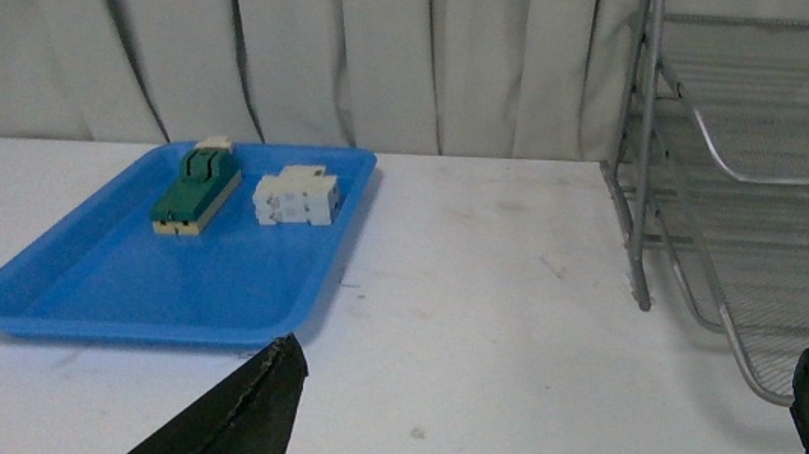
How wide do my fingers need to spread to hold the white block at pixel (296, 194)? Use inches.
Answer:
3.3 inches
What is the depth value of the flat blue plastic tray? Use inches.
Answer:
20.7 inches
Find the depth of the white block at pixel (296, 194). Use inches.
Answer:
23.5 inches
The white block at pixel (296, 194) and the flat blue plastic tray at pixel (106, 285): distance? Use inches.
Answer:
7.1 inches
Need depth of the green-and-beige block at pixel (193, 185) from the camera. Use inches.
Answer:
24.4 inches
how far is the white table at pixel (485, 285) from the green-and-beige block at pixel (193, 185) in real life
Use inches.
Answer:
12.8 inches
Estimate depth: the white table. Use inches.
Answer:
21.3 inches
